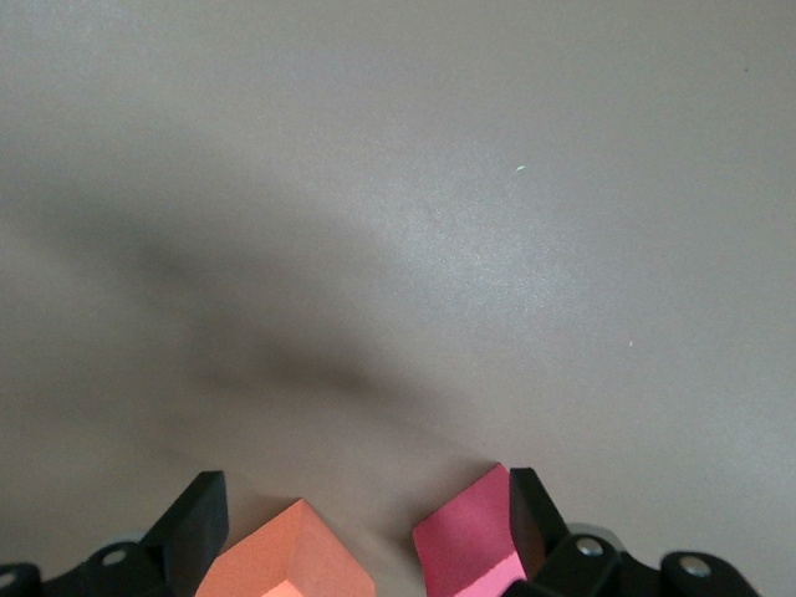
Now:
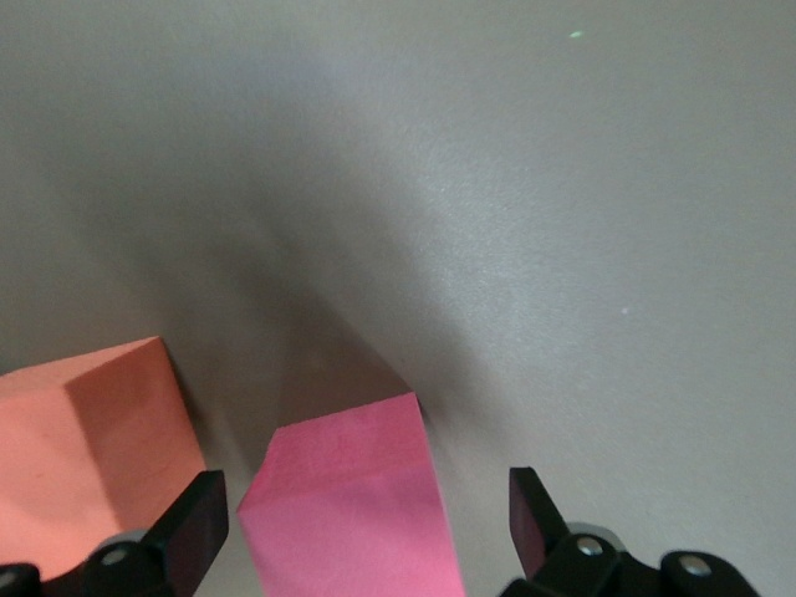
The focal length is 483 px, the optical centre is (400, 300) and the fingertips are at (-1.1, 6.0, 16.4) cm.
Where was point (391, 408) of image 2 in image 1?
[491, 483]
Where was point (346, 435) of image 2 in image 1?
[472, 522]
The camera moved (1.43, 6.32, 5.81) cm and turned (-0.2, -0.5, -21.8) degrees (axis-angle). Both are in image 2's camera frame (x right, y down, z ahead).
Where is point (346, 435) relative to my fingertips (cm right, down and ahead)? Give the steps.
In image 1: (472, 522)
Lens distortion: small
With the camera's turn undone = (472, 522) rotated by (0.2, 0.5, 21.8) degrees = (389, 532)
Shift in y = 532 - 435 = 97 px
Pixels from centre = 532 - 300 = 232 px
Depth = (focal length * move down - pixels from centre * move ahead) / shift = (483 * 6.32 - 232 * 5.81) / 97 = (3052.56 - 1347.92) / 97 = 1704.64 / 97 = 17.6 cm
Right of the camera = (x - centre x) * depth / focal length = (346 - 400) * 17.6 / 483 = -2.0 cm
Down from the camera = (y - centre y) * depth / focal length = (435 - 300) * 17.6 / 483 = 4.9 cm
From the fingertips = (right, down, depth) - fingertips = (-2.0, 4.9, 17.6) - (-1.1, 6.0, 16.4) = (-0.9, -1.1, 1.2) cm
Between the fingers? maybe
